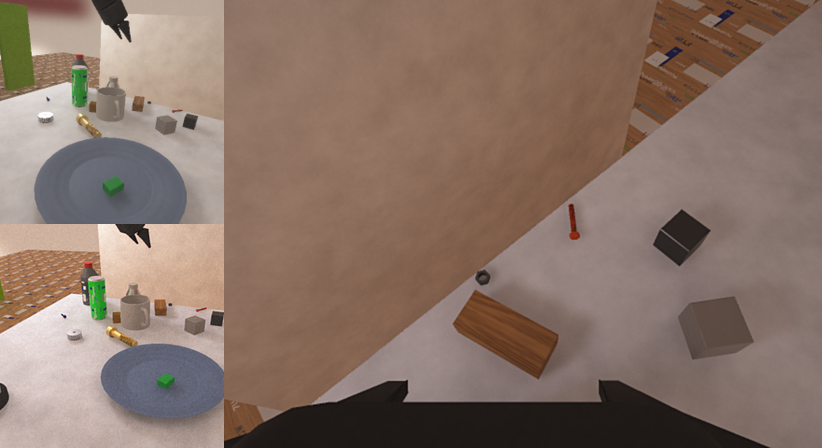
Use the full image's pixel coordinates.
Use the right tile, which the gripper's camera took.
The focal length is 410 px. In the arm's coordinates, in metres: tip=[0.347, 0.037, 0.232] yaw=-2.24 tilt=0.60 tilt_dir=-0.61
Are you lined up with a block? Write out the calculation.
Block: pixel (506, 333)
Where the gripper would land if lowered straight down: (531, 432)
Offset right in the image ≈ -0.019 m
Offset up in the image ≈ 0.074 m
Image right, in the arm's axes = (cos(yaw), sin(yaw)) = (cos(-2.24), sin(-2.24)) = (-0.620, -0.784)
Image up, in the arm's axes = (-sin(yaw), cos(yaw)) = (0.784, -0.620)
Move = offset right * image right + offset up * image up = -0.019 * (-0.620, -0.784) + 0.074 * (0.784, -0.620) = (0.070, -0.031) m
New position = tip + move = (0.347, 0.037) + (0.070, -0.031) = (0.417, 0.006) m
Distance to move = sqrt(0.070^2 + (-0.031)^2) = 0.077 m
Lined up (within 0.02 m)? 0.077 >= 0.02, so no
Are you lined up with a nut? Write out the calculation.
Nut: pixel (483, 281)
Where the gripper would land if lowered straight down: (531, 432)
Offset right in the image ≈ -0.045 m
Offset up in the image ≈ 0.131 m
Image right, in the arm's axes = (cos(yaw), sin(yaw)) = (cos(-2.24), sin(-2.24)) = (-0.620, -0.784)
Image up, in the arm's axes = (-sin(yaw), cos(yaw)) = (0.784, -0.620)
Move = offset right * image right + offset up * image up = -0.045 * (-0.620, -0.784) + 0.131 * (0.784, -0.620) = (0.131, -0.046) m
New position = tip + move = (0.347, 0.037) + (0.131, -0.046) = (0.478, -0.009) m
Distance to move = sqrt(0.131^2 + (-0.046)^2) = 0.139 m
Lined up (within 0.02 m)? 0.139 >= 0.02, so no
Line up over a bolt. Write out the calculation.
Bolt: pixel (573, 221)
Where the gripper would land if lowered straight down: (531, 432)
Offset right in the image ≈ 0.045 m
Offset up in the image ≈ 0.196 m
Image right, in the arm's axes = (cos(yaw), sin(yaw)) = (cos(-2.24), sin(-2.24)) = (-0.620, -0.784)
Image up, in the arm's axes = (-sin(yaw), cos(yaw)) = (0.784, -0.620)
Move = offset right * image right + offset up * image up = 0.045 * (-0.620, -0.784) + 0.196 * (0.784, -0.620) = (0.126, -0.157) m
New position = tip + move = (0.347, 0.037) + (0.126, -0.157) = (0.473, -0.120) m
Distance to move = sqrt(0.126^2 + (-0.157)^2) = 0.201 m
Already lined up (within 0.02 m)? 0.201 >= 0.02, so no
